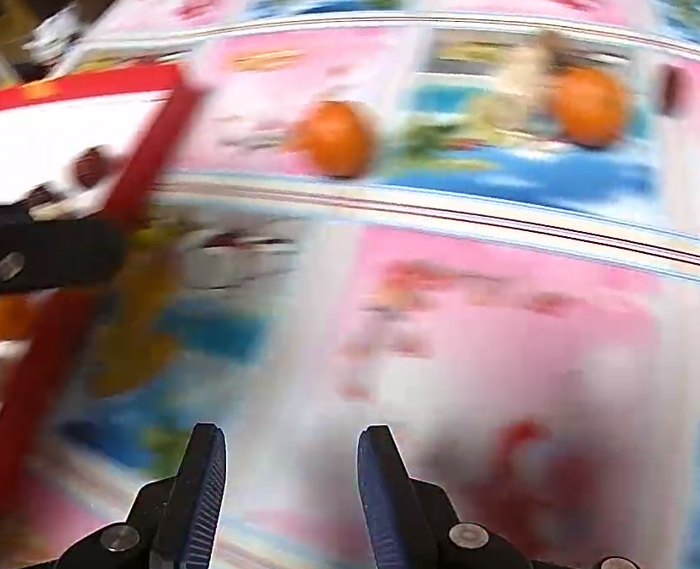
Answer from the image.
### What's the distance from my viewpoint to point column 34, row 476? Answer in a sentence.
It's about 185 millimetres away.

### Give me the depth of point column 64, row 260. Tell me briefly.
About 111 millimetres.

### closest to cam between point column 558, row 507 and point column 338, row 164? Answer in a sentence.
Point column 558, row 507 is nearer the lens.

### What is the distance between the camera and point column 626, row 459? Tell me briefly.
Depth: 146 millimetres.

